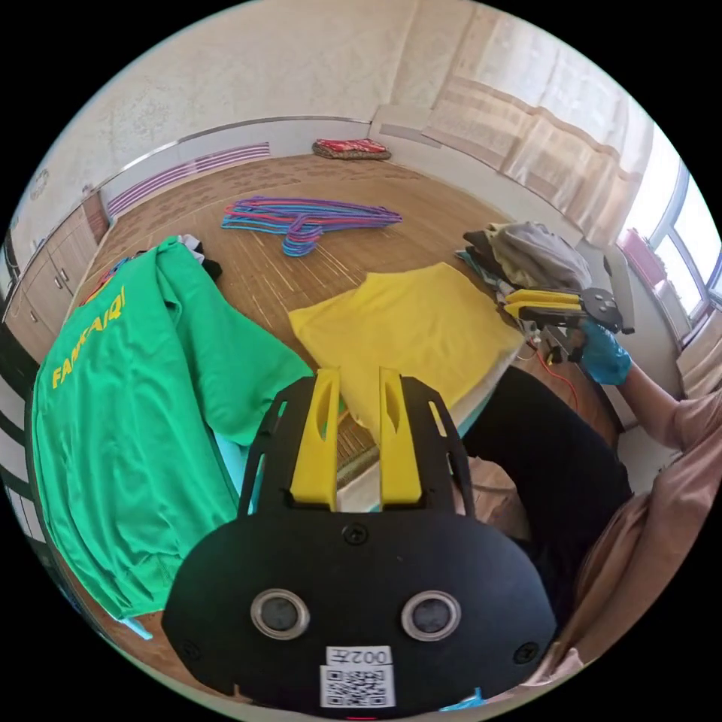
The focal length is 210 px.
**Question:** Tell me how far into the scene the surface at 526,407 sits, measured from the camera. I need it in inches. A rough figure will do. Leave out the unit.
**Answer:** 12

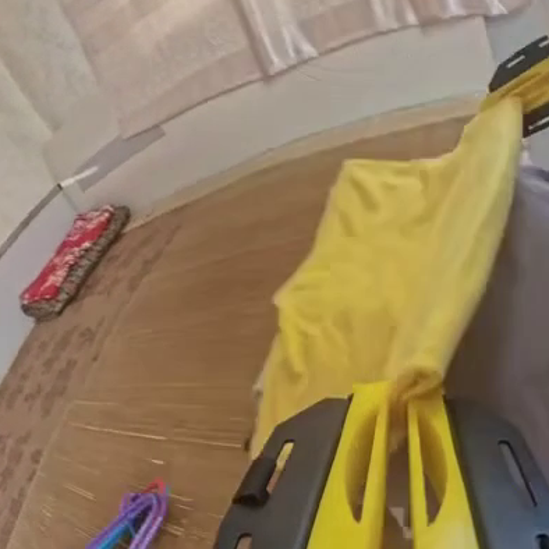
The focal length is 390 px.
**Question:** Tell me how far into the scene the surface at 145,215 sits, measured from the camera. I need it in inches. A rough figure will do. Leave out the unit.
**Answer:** 68

